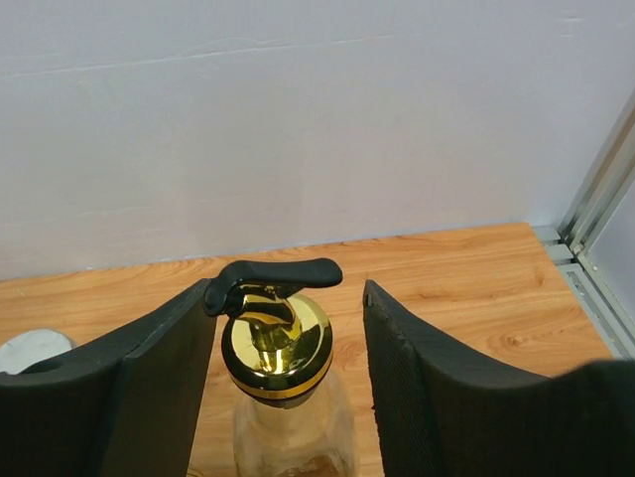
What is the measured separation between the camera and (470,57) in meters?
0.364

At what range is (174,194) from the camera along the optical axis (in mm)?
427

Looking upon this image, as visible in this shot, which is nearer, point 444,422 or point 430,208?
point 444,422

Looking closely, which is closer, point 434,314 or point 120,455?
point 120,455

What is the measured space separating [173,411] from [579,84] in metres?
0.445

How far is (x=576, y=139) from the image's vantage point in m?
0.444

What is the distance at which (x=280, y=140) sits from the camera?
39.9 cm

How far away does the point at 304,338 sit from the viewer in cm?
13.5

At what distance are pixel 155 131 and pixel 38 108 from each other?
0.094 meters

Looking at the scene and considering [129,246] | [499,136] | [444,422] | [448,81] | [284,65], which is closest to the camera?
[444,422]

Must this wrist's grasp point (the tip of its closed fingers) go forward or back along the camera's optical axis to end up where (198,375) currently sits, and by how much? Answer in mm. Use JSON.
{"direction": "back", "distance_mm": 24}

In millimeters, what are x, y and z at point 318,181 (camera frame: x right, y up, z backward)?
(1, 59, -440)

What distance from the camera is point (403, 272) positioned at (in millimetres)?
474

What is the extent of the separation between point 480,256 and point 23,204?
1.595ft

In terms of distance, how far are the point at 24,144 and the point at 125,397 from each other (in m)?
0.384

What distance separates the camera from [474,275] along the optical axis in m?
0.468

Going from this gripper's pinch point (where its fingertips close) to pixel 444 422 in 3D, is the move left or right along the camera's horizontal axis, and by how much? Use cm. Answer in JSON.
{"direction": "right", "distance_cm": 2.9}

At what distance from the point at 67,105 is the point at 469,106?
1.164 ft

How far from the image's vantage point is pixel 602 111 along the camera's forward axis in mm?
423

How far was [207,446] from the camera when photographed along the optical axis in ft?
1.172

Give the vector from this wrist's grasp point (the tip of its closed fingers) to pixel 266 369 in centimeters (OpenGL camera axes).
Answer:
(-0.4, -2.1, 1.9)

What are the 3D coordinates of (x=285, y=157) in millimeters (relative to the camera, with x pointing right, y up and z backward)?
(-32, 79, -413)

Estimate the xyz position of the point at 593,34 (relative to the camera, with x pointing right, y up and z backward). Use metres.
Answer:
(0.233, 0.172, -0.363)

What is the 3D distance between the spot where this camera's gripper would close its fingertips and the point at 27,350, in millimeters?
205

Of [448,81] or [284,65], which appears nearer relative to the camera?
[284,65]

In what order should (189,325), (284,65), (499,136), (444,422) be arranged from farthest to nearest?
(499,136)
(284,65)
(189,325)
(444,422)

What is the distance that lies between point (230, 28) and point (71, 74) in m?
0.132
